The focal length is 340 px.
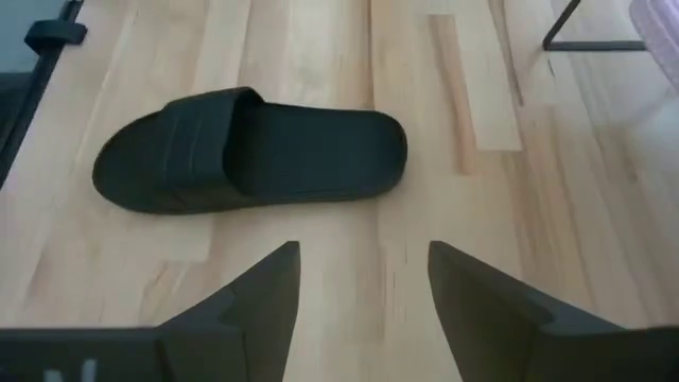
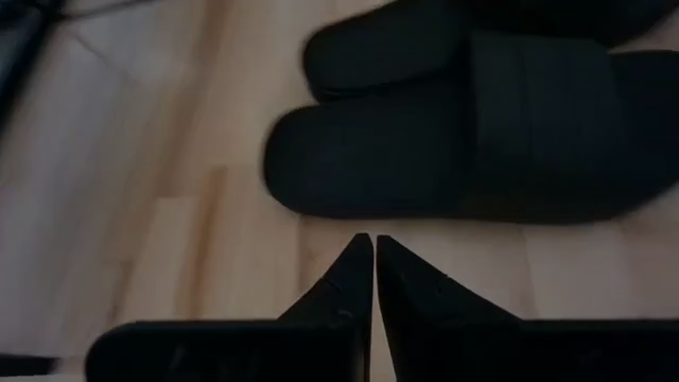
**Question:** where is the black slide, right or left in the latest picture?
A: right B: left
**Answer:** A: right

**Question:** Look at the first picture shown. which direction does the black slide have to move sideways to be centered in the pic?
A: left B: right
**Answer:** B: right

